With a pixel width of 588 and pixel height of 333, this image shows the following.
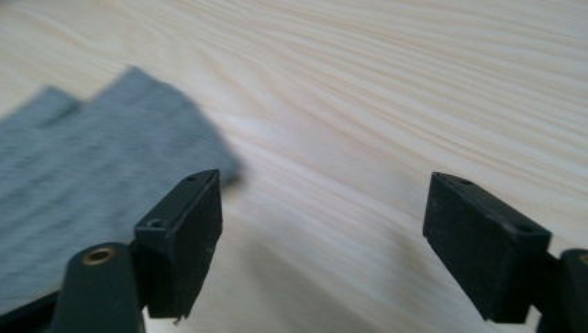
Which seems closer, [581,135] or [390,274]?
[390,274]

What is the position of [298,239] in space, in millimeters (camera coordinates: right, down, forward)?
(2, 28, 117)

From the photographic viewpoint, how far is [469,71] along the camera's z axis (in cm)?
15.7

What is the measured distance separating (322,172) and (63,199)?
114 millimetres

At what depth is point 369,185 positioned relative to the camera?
0.127m

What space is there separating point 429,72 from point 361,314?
0.124 metres

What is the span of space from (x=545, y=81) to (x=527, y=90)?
0.012 metres

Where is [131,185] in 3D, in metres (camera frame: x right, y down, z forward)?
(-0.071, 0.008, 0.132)

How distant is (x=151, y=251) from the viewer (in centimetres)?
6.2

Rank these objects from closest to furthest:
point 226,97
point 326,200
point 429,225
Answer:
1. point 429,225
2. point 326,200
3. point 226,97

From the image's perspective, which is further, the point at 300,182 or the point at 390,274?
the point at 300,182

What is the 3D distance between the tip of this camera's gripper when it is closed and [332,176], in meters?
0.020

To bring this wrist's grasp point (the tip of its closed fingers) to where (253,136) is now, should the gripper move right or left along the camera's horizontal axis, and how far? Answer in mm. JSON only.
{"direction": "left", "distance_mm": 28}

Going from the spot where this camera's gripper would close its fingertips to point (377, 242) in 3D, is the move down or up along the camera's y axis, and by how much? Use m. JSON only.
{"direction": "down", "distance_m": 0.022}

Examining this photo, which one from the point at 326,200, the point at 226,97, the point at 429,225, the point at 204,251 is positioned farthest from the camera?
the point at 226,97

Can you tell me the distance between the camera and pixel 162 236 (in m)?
0.061

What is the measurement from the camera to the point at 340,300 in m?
0.105

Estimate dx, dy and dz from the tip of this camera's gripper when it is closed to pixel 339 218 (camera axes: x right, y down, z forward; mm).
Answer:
(9, 14, 8)

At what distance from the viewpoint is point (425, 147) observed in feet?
0.443

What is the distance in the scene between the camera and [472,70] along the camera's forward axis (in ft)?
0.515

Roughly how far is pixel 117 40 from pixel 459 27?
20.6 cm

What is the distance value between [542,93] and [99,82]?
23.2 centimetres

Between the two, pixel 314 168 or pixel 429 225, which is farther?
pixel 314 168

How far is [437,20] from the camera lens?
7.03 inches

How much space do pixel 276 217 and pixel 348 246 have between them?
0.030 meters

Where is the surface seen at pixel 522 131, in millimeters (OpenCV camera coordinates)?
(104, -16, 136)

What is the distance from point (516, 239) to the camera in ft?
0.199
